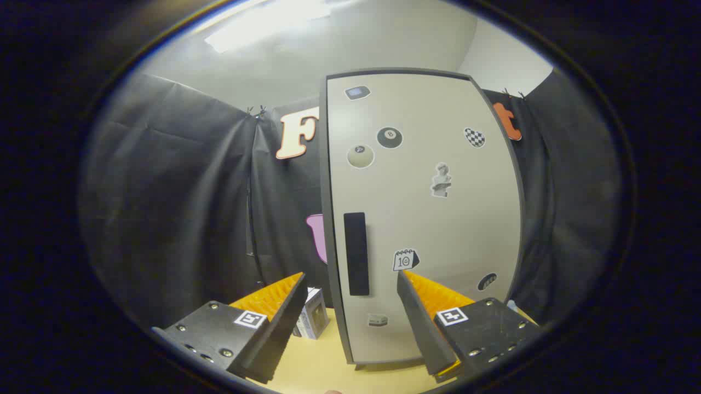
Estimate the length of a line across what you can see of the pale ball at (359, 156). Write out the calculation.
True size ~ 4.6 cm
Opposite edges: (347, 156), (374, 156)
Apparent size = 374 - 347 = 27 px
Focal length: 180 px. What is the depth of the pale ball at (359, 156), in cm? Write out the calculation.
Depth = focal length * true size / apparent size = 180 * 4.6 / 27 = 30.7 cm
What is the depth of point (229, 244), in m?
0.805
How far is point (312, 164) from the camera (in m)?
0.906
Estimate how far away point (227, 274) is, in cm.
75.0
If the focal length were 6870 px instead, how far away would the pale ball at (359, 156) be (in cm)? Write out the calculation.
Depth = focal length * true size / apparent size = 6870 * 4.6 / 27 = 1170.4 cm
